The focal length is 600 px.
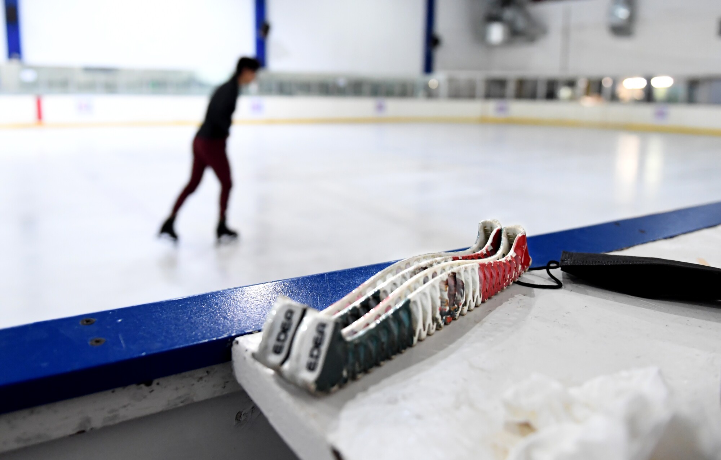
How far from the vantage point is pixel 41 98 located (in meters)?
12.2

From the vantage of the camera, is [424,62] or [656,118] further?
[424,62]

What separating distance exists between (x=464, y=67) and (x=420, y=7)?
2.51 meters

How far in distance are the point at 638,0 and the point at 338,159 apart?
11.5m

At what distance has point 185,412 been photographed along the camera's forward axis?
1122mm

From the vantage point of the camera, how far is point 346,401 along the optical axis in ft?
3.01

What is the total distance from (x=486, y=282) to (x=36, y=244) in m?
3.34

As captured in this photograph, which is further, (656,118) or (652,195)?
(656,118)

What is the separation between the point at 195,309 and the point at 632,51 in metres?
16.8

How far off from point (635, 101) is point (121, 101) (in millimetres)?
12630

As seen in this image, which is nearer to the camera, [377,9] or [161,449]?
[161,449]

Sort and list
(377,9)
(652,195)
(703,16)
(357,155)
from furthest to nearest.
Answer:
(377,9)
(703,16)
(357,155)
(652,195)

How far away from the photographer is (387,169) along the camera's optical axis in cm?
718

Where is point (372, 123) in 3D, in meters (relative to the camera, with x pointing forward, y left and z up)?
(16.53, -0.34, 2.96)

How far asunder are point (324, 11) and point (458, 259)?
53.4 ft

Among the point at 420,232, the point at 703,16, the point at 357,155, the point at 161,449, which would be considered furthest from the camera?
the point at 703,16

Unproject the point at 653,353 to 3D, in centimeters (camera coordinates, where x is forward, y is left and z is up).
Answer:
(110, -54, -23)

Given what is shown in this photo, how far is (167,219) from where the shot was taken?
3.97 m

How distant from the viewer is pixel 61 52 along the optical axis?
42.5ft

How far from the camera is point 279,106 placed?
50.5 ft

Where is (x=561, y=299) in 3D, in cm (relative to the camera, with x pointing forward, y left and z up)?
(136, -46, -16)

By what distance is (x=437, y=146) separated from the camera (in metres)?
10.0

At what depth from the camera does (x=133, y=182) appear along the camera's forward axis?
6066 millimetres
